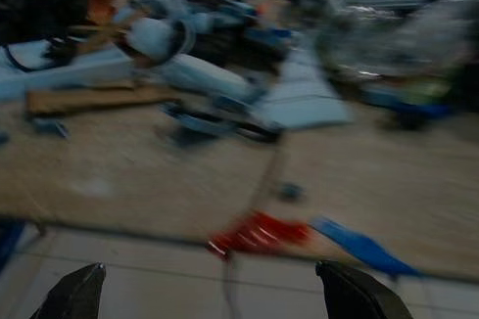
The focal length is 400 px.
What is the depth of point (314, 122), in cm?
34.1
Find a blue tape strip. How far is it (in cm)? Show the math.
Location: (360, 246)
Opposite edges: (317, 218), (404, 274)
Apparent span = sqrt((404 - 317)**2 + (274 - 218)**2) = 103 px
Actual span ~ 5.9 cm
Depth = focal length * actual span / apparent span = 400 * 5.9 / 103 = 22.9 cm
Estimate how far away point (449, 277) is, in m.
0.229
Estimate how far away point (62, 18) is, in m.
0.487
